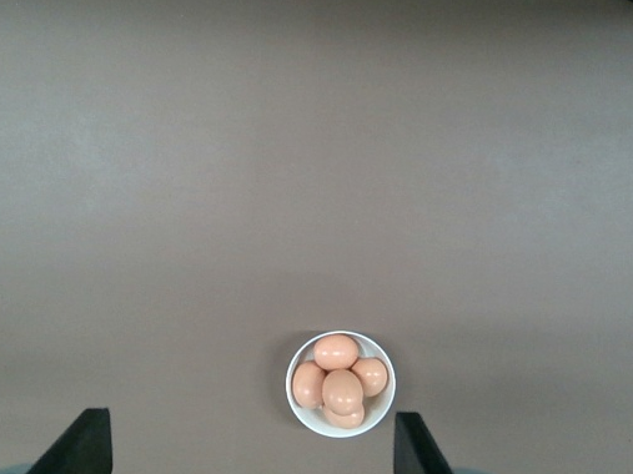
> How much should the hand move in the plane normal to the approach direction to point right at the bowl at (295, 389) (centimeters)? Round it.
2 centimeters right and 14 centimeters down
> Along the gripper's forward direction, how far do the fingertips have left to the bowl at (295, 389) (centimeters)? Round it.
35 centimeters
